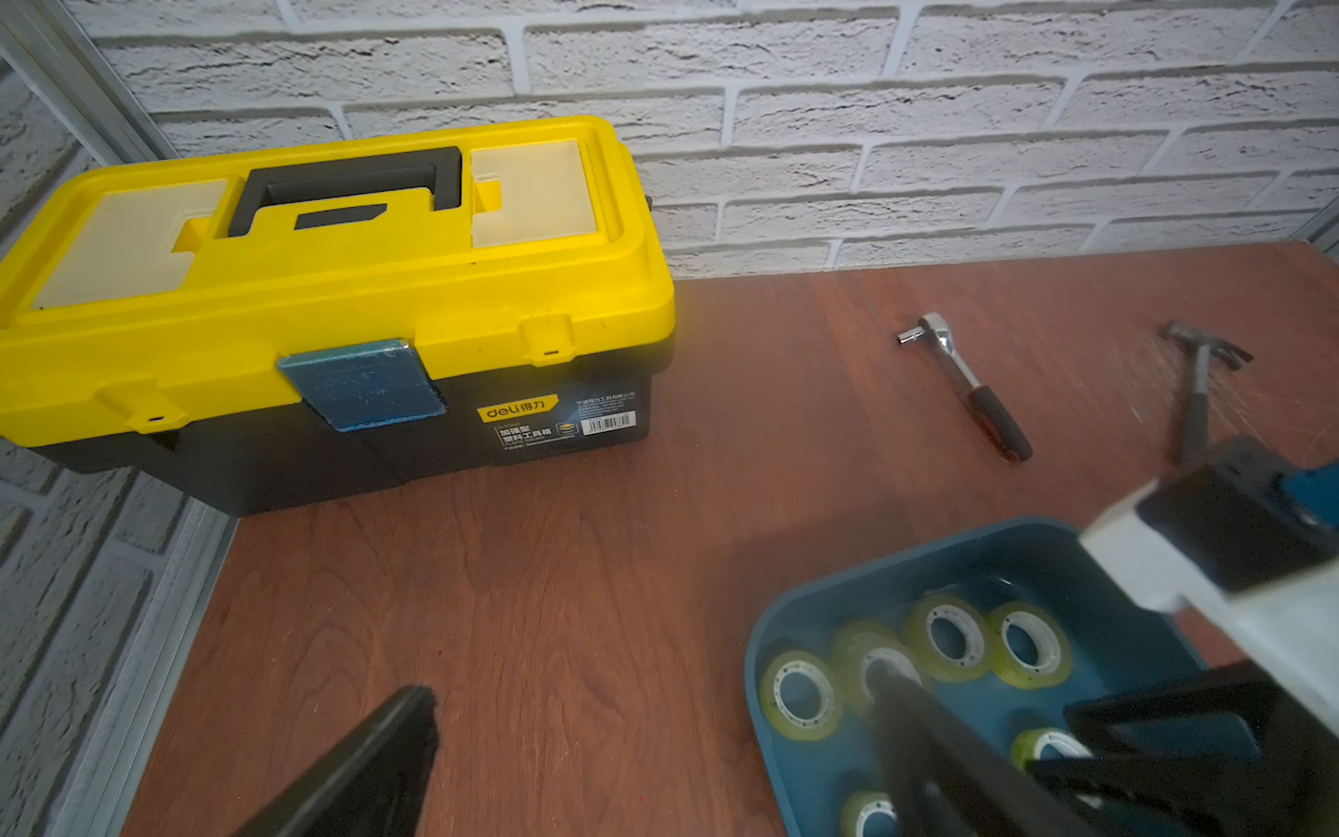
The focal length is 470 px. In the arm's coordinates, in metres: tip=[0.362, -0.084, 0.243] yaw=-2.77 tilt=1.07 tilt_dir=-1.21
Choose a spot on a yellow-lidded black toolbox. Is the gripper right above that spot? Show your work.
Yellow-lidded black toolbox: pixel (290, 326)
Where the gripper would land: (657, 750)
Offset right in the image ≈ -0.187 m
Offset up in the image ≈ 0.164 m
Image right, in the arm's axes = (cos(yaw), sin(yaw)) = (cos(-2.77), sin(-2.77)) = (-0.932, -0.363)
Image up, in the arm's axes = (-sin(yaw), cos(yaw)) = (0.363, -0.932)
Move = offset right × image right + offset up × image up = -0.187 × (-0.932, -0.363) + 0.164 × (0.363, -0.932) = (0.234, -0.085) m
New position = tip + move = (0.362, -0.084) + (0.234, -0.085) = (0.596, -0.169) m
Length of the move = √(0.234² + (-0.085)²) = 0.249 m
Lined up (within 0.02 m)? 0.249 ≥ 0.02, so no
